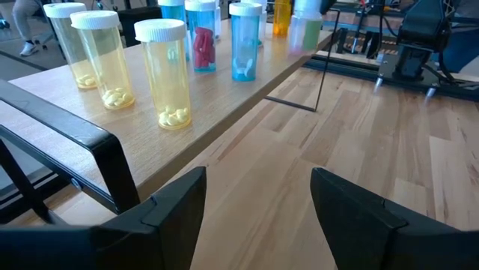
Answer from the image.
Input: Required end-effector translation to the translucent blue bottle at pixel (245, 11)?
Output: The translucent blue bottle at pixel (245, 11) is 0.7cm to the left, 8.4cm up and 11.8cm forward.
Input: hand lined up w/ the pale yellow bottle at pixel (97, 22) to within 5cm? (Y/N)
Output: N
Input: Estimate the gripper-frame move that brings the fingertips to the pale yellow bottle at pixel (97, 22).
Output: In the end effector's frame, the offset from the fingertips to the pale yellow bottle at pixel (97, 22) is 9.6cm to the left, 7.0cm up and 6.1cm forward.
